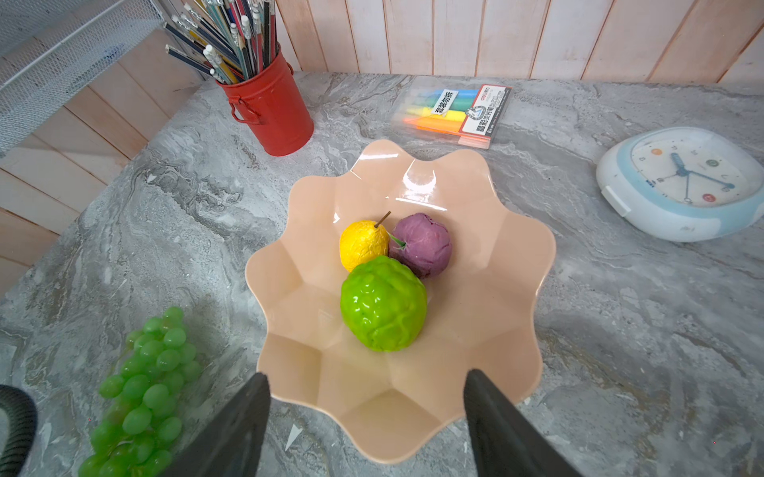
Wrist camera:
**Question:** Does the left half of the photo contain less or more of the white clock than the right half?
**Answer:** Less.

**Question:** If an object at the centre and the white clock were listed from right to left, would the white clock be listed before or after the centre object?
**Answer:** Before.

